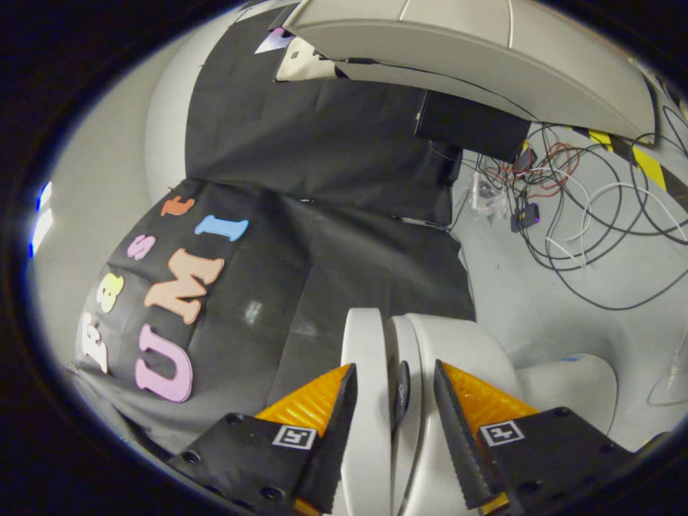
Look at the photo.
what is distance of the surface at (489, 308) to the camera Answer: approx. 0.720 metres
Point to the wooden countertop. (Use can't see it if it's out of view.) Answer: can't see it
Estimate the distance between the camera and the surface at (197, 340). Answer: approx. 0.739 metres
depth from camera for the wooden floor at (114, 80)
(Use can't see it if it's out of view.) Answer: can't see it
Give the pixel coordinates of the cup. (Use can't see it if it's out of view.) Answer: can't see it
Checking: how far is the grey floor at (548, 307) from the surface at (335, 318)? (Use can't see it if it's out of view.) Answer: approx. 0.689 metres
